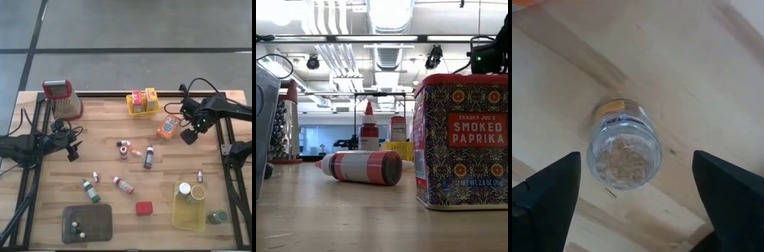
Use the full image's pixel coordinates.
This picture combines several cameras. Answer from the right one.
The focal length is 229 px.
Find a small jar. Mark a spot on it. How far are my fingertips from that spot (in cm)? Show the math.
Where the fingertips would meet: at (642, 162), depth ≈ 10.9 cm
Small jar: at (623, 148), depth ≈ 10.9 cm
Forward = object depth − fingertip depth = 10.9 − 10.9 = 0.0 cm
Right of the fingertips ≈ -0.9 cm
Down from the fingertips ≈ -0.7 cm
Distance = √(forward² + right² + down²) = √(0.0² + (-0.9)² + (-0.7)²) = 1.1 cm
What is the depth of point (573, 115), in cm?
16.2
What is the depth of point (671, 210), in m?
0.190
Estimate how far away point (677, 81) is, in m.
0.156
